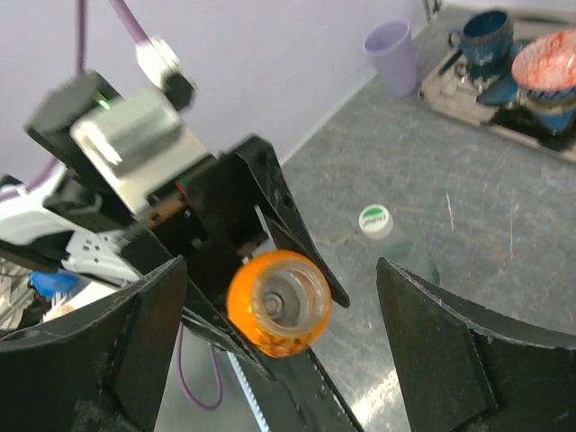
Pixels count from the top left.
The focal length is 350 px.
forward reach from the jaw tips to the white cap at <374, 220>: 14.2 cm
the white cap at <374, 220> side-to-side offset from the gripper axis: Right: 9.1 cm
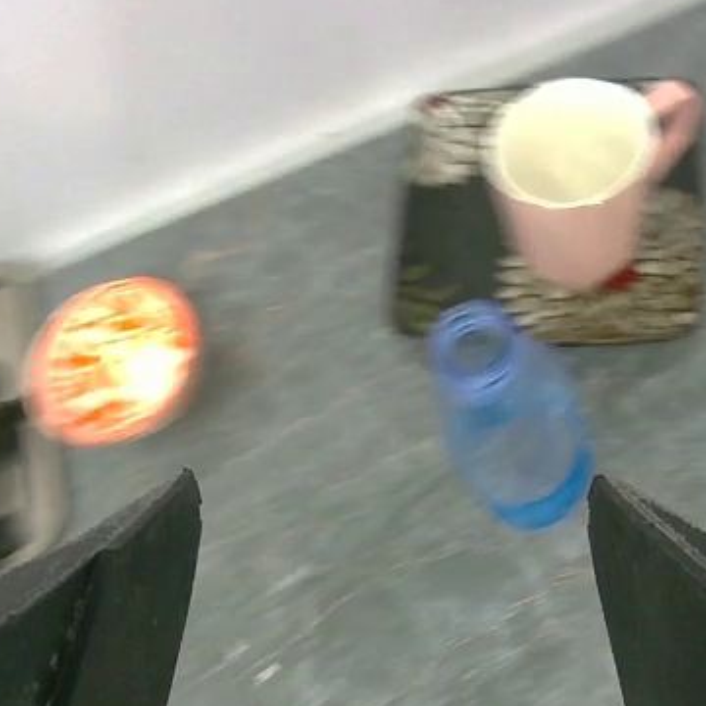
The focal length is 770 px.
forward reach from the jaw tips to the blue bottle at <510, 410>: 9.4 cm
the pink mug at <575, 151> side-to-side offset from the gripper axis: Right: 9.7 cm
